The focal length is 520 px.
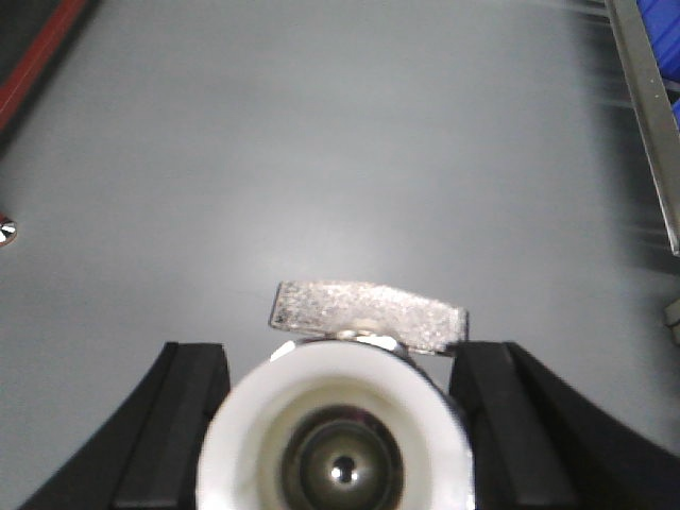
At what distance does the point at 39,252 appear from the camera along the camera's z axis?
128.5 cm

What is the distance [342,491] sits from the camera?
0.338 feet

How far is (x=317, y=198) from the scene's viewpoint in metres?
1.437

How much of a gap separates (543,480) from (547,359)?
116.0cm

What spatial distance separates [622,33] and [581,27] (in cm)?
57.0

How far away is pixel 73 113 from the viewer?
4.964 feet

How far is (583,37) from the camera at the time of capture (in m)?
1.878

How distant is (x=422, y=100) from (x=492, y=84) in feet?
0.831

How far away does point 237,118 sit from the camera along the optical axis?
155.7cm

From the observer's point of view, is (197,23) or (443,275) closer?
(443,275)

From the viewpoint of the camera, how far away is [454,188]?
149.7 cm

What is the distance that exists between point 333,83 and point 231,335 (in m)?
0.878

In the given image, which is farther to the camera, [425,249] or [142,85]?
[142,85]

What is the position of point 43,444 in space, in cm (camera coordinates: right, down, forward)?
(-60.1, 42.1, 107.5)

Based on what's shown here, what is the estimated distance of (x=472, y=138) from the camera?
1.601m

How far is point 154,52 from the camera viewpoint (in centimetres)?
166.4

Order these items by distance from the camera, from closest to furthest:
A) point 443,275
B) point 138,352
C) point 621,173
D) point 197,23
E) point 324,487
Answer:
point 324,487 < point 138,352 < point 443,275 < point 621,173 < point 197,23

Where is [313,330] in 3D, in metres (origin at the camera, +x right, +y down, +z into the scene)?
(-0.008, 0.030, 0.167)

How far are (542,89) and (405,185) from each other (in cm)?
62.8

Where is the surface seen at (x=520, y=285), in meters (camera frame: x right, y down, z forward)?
(0.465, 0.123, 1.357)

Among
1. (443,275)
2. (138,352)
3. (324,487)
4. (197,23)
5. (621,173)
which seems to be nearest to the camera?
(324,487)

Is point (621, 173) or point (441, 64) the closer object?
point (621, 173)

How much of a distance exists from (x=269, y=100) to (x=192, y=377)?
5.162ft
